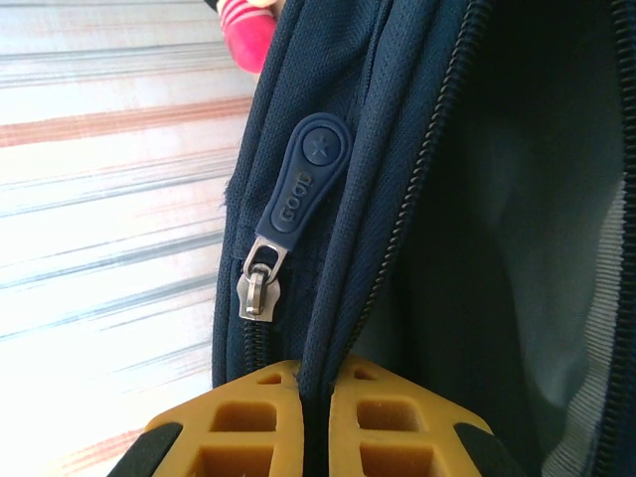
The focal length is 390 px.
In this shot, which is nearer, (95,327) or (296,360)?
(296,360)

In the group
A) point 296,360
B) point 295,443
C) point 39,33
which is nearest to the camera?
point 295,443

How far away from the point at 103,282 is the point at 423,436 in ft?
2.253

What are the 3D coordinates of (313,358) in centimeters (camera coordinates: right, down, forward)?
(-0.1, 2.4, 7.6)

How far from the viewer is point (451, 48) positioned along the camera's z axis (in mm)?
73

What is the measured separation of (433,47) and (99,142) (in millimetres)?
682

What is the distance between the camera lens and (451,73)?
73 mm

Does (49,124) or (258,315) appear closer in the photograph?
(258,315)

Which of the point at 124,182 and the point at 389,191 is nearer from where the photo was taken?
the point at 389,191

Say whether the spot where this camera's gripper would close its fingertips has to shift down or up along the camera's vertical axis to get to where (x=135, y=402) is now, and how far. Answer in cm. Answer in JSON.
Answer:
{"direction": "down", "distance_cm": 24.7}

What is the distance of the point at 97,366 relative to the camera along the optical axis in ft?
2.080

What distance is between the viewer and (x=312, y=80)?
0.298 feet

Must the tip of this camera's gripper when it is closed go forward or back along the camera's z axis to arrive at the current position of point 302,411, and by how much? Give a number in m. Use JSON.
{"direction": "back", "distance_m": 0.023}

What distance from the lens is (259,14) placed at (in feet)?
1.557

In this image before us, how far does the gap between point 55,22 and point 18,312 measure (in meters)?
0.449

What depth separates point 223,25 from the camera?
19.25 inches

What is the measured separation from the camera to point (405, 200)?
75 millimetres

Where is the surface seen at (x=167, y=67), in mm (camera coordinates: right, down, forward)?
(-261, -291, 659)

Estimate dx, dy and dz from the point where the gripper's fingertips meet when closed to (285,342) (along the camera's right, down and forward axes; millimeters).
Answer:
(-10, -9, 4)

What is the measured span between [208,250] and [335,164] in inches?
25.23

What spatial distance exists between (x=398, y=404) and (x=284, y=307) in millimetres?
37

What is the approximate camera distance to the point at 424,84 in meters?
0.073

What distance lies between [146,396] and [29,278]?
26.7 centimetres

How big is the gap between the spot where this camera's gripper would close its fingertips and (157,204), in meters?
0.641

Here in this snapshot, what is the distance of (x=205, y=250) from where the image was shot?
2.273ft

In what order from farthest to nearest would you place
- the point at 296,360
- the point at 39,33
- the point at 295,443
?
the point at 39,33 > the point at 296,360 > the point at 295,443

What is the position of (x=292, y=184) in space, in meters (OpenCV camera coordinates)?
(-0.006, -0.012, 0.090)
